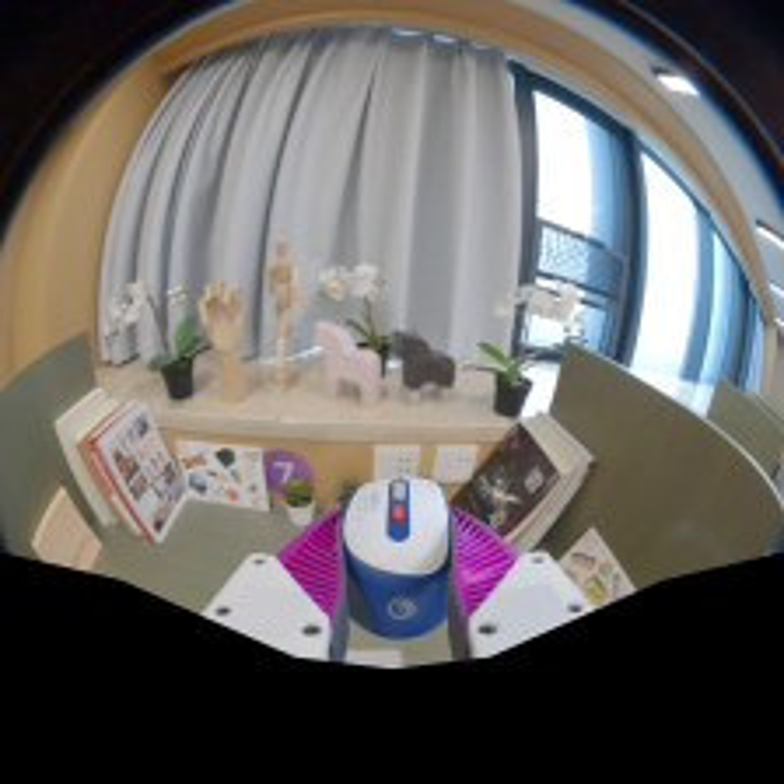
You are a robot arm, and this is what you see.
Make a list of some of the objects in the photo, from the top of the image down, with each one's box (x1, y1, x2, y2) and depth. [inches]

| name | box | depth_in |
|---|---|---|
| wooden mannequin figure | [270, 238, 304, 385] | 23.9 |
| white orchid plant | [318, 262, 392, 350] | 24.5 |
| wooden mannequin figure | [200, 280, 248, 402] | 19.4 |
| white orchid plant | [466, 284, 588, 385] | 18.0 |
| pink horse figurine | [315, 322, 382, 406] | 23.3 |
| black horse figurine | [392, 332, 455, 402] | 23.9 |
| white book | [514, 413, 595, 553] | 17.6 |
| black book | [452, 424, 560, 539] | 20.4 |
| sticker sheet | [175, 441, 270, 511] | 21.7 |
| purple round sign | [262, 452, 315, 494] | 22.3 |
| small potted plant | [284, 480, 315, 525] | 21.4 |
| small potted plant | [336, 480, 360, 511] | 21.9 |
| sticker sheet | [560, 528, 634, 606] | 14.5 |

